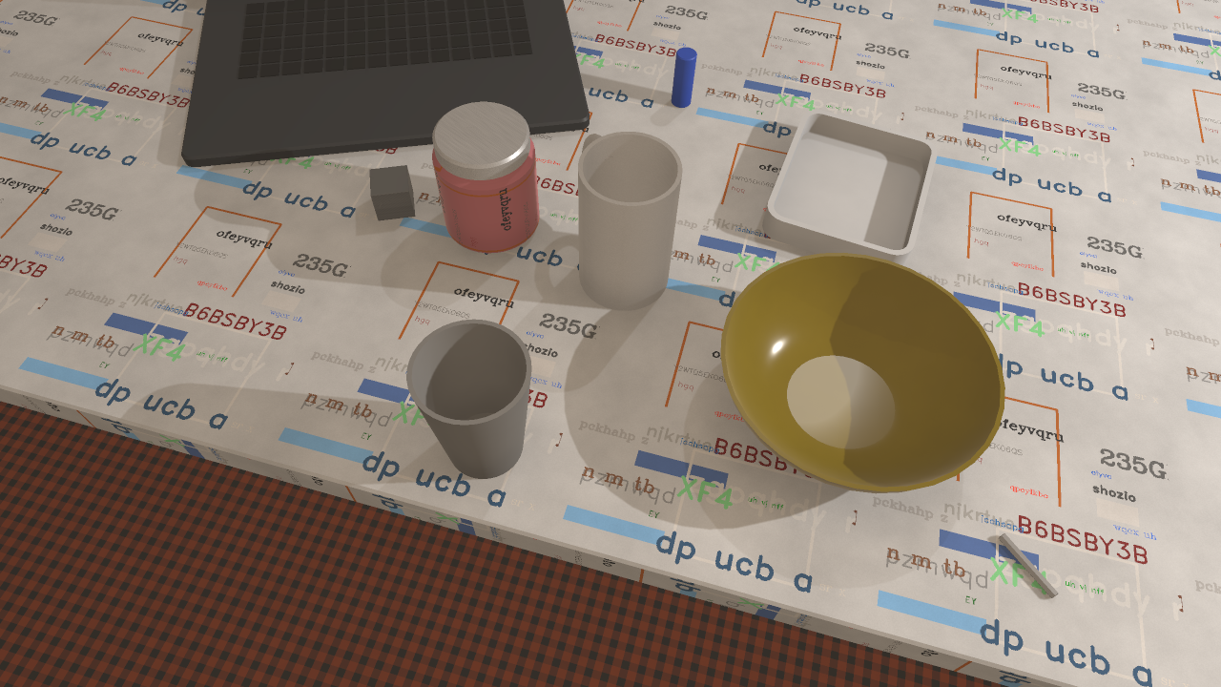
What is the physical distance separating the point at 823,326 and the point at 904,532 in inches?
6.13

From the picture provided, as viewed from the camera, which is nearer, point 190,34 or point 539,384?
point 539,384

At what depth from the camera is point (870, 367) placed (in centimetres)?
59.1

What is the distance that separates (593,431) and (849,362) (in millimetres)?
192

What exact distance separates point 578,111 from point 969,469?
0.429 metres

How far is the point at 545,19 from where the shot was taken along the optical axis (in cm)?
79.5

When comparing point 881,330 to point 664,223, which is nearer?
point 664,223

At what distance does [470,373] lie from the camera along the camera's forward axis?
52.9 cm

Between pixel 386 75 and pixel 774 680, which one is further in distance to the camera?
pixel 774 680

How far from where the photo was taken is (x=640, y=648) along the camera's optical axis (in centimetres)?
113.3

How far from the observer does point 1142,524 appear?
0.534 meters

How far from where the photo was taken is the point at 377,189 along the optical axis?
64.2 cm

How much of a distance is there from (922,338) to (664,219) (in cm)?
20.3

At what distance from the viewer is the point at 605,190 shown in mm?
600

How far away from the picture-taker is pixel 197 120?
70.5 centimetres

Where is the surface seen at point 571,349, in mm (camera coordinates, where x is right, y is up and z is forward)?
(-28, -4, 599)

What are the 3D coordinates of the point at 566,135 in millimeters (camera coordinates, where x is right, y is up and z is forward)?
(-39, 182, 723)

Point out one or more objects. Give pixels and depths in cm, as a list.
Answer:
- mug (627, 230): 54.4 cm
- laptop (371, 73): 74.4 cm
